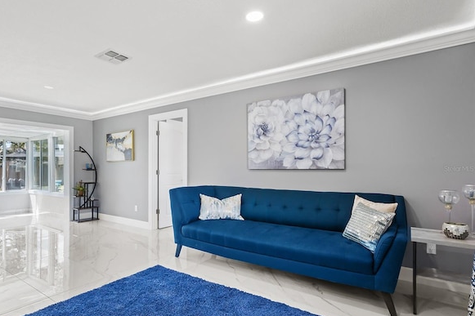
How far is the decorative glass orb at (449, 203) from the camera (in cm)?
236.7
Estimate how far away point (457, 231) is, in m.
2.213
